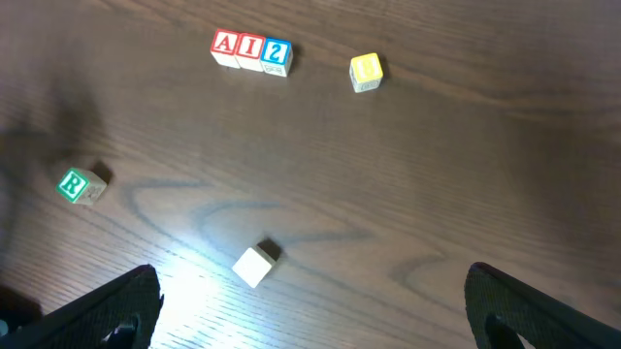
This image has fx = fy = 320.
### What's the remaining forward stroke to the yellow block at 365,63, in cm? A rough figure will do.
30 cm.

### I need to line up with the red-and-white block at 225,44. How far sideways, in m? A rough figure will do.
Left 0.10 m.

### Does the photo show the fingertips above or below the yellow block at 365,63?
Below.

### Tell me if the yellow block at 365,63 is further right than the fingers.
Yep.

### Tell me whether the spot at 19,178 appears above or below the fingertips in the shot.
Above.

